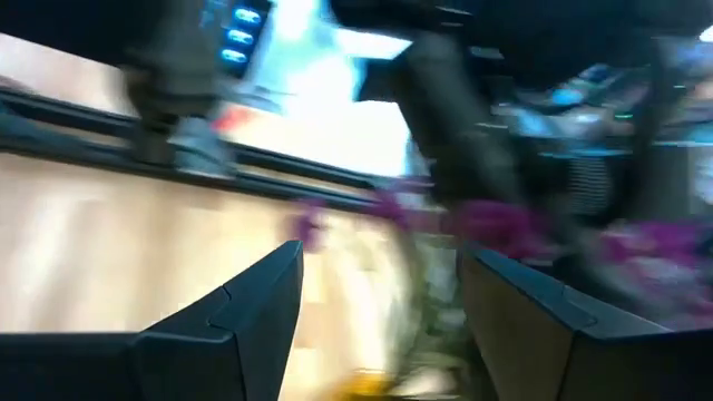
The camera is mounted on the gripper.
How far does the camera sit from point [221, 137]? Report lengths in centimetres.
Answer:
~48.5 centimetres
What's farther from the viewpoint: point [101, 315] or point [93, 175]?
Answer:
point [93, 175]
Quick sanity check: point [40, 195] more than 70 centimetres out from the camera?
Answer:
nope
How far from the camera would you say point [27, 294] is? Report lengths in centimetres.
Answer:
~29.7 centimetres
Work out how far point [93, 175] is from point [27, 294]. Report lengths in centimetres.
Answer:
~13.9 centimetres
